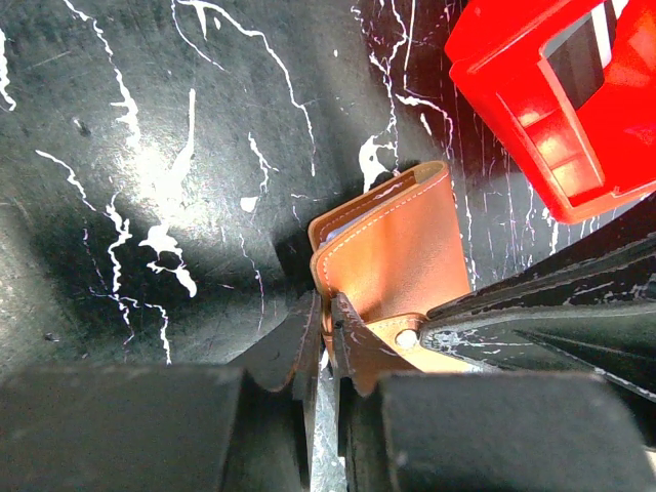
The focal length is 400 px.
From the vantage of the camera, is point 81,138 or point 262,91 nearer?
point 81,138

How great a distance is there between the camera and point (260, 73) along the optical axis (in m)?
0.13

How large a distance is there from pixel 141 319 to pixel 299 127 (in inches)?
3.27

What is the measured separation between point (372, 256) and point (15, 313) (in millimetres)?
111

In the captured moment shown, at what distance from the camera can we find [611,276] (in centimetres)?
10.8

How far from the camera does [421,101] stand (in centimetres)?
17.4

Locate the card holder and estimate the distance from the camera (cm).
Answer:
[394, 252], 15.8 cm

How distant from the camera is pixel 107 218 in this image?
11.3 centimetres

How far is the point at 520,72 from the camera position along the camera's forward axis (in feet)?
0.46

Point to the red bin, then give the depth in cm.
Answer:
(533, 123), 16.1 cm

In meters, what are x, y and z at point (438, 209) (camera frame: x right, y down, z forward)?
(0.046, -0.017, 0.168)

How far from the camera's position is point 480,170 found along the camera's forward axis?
0.21 m

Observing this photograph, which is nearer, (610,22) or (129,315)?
(129,315)

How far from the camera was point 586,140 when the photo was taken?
173mm

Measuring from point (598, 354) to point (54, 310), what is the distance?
0.16 m

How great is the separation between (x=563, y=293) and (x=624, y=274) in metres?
0.02

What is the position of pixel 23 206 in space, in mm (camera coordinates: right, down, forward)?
(-79, -11, 102)

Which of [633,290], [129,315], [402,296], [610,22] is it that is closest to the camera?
[633,290]

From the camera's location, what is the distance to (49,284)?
10.9 cm
